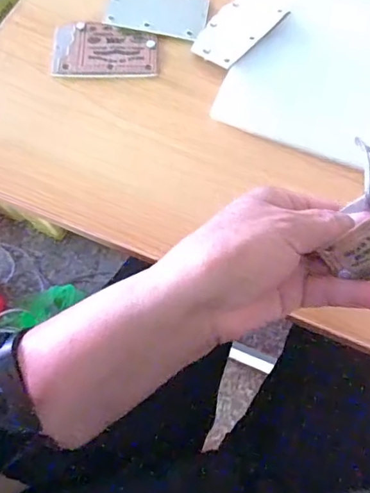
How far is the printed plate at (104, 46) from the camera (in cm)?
38.7
